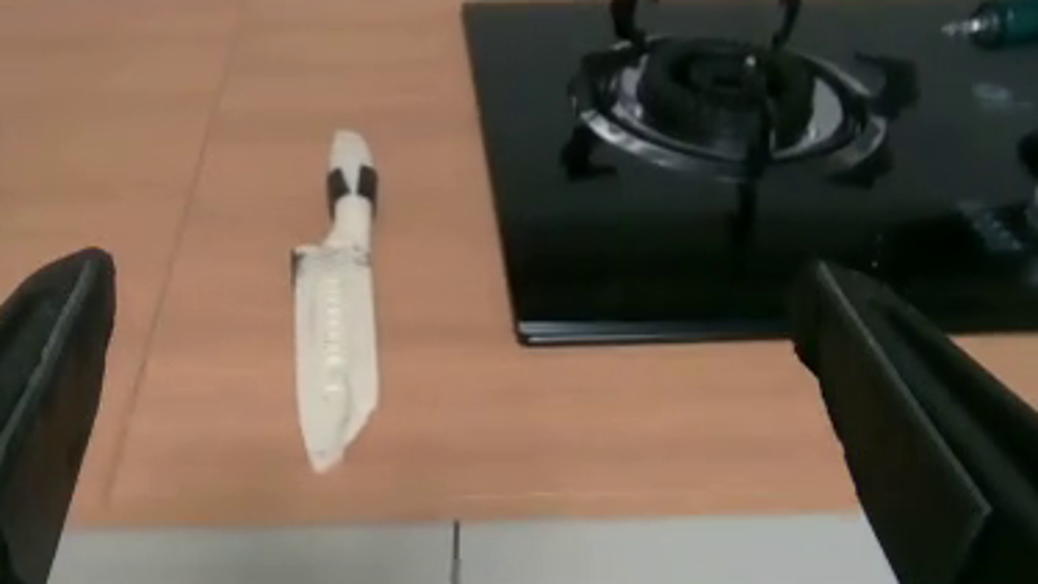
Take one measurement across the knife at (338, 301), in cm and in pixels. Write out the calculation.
Actual size ~ 4.1 cm
Endpoints: (294, 301), (375, 301)
Size in pixels = 375 - 294 = 81 px
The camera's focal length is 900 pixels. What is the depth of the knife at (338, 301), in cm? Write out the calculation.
Depth = focal length * actual size / size in pixels = 900 * 4.1 / 81 = 45.6 cm
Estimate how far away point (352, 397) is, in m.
0.417
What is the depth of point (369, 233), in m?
0.507
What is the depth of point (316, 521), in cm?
37.9
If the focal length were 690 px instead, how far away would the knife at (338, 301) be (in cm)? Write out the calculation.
Depth = focal length * actual size / size in pixels = 690 * 4.1 / 81 = 34.9 cm
